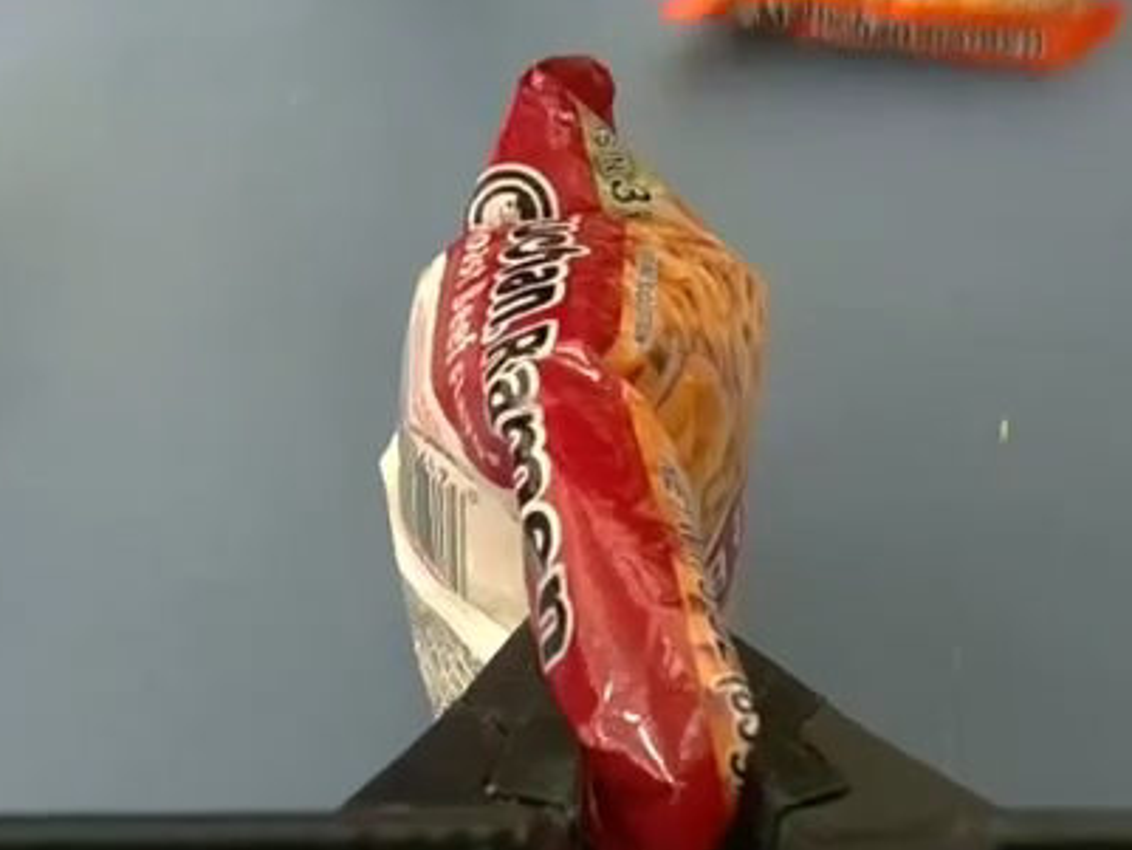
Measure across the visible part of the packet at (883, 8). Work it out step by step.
True size: about 14.8 cm
Endpoints: (664, 8), (1122, 8)
Size in pixels = 1122 - 664 = 458 px
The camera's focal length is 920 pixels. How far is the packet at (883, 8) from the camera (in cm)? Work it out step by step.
Distance = focal length * true size / size in pixels = 920 * 14.8 / 458 = 29.7 cm
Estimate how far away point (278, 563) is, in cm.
24.2
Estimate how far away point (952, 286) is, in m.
0.263
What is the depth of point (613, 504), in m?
0.084
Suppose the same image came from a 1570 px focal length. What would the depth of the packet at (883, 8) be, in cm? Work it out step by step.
Distance = focal length * true size / size in pixels = 1570 * 14.8 / 458 = 50.7 cm
